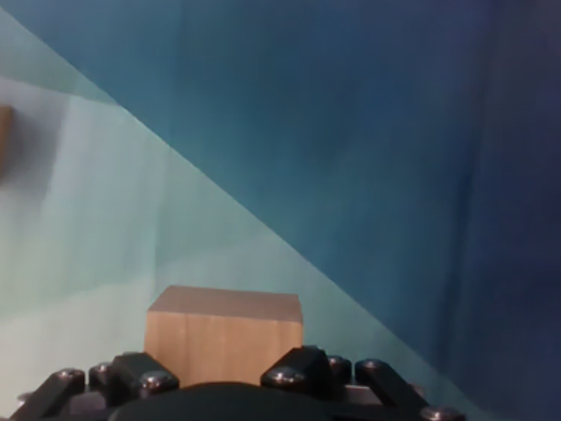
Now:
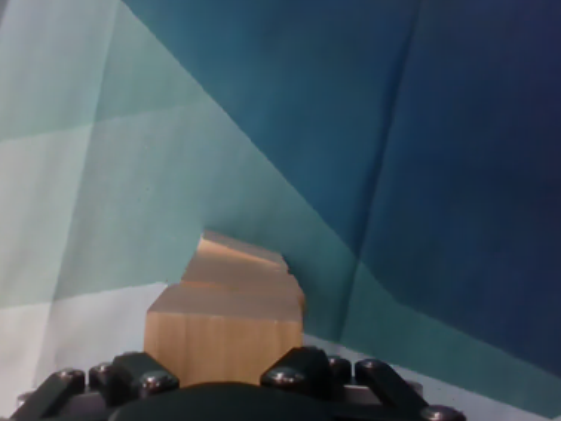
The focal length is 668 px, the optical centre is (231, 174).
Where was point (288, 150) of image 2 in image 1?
[356, 276]
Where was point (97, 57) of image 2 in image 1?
[150, 204]
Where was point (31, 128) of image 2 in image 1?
[92, 283]
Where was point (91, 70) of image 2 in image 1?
[145, 218]
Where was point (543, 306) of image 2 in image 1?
out of view
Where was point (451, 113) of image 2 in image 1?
[523, 220]
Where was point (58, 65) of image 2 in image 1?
[112, 218]
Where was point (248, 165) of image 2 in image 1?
[317, 296]
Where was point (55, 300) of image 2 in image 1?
out of view
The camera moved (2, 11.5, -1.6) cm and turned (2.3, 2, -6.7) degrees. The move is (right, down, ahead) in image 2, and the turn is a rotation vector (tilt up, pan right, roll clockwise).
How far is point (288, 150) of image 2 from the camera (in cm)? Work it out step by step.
Same point in image 1: (356, 276)
Lens distortion: small
Without the rotation = (356, 276) rotated by (-2.3, -2, 6.7) degrees = (319, 316)
Parallax in y = 316 - 150 = 166 px
Pixels from centre = 316 - 174 = 142 px
Depth = (focal length * move down - pixels from centre * move ahead) / parallax = (668 * 11.5 - 142 * (-1.6)) / 166 = (7682 - (-227.2)) / 166 = 7909.2 / 166 = 47.6 cm
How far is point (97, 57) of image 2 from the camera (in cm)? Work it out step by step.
Same point in image 1: (150, 204)
Lens distortion: small
Without the rotation = (150, 204) rotated by (-2.3, -2, 6.7) degrees = (122, 220)
Parallax in y = 220 - 57 = 163 px
Pixels from centre = 220 - 174 = 46 px
Depth = (focal length * move down - pixels from centre * move ahead) / parallax = (668 * 11.5 - 46 * (-1.6)) / 163 = (7682 - (-73.6)) / 163 = 7755.6 / 163 = 47.6 cm
